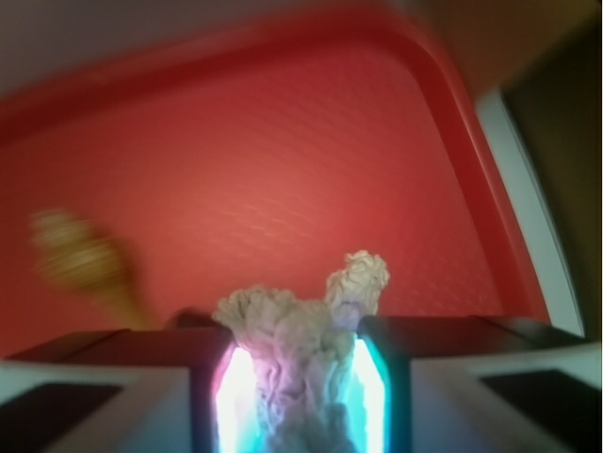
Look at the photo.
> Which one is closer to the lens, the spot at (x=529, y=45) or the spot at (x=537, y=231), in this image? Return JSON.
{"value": "spot at (x=529, y=45)"}
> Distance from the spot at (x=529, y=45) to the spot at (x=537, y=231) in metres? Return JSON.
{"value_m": 0.120}
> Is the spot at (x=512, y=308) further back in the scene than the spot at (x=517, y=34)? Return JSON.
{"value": true}
